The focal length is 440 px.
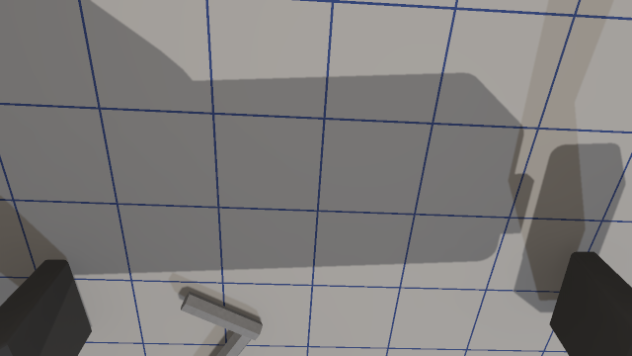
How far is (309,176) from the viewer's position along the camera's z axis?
8.7 centimetres

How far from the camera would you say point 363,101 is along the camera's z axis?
80 millimetres

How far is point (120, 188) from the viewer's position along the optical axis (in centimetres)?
8.7

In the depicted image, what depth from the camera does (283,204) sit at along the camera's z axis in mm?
90

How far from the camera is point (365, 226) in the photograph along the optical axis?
9.3 cm

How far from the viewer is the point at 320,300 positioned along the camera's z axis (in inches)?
4.05

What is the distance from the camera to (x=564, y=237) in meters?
0.096

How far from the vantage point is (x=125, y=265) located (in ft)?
0.317
